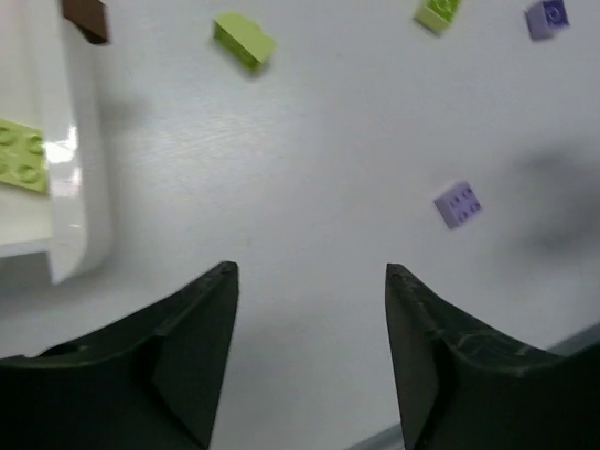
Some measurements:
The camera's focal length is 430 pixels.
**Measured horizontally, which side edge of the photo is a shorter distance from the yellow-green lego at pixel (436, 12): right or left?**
right

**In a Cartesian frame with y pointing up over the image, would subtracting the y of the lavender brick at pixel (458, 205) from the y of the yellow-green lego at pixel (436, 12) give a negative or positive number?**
positive

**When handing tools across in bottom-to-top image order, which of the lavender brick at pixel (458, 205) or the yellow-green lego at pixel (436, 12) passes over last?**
the yellow-green lego

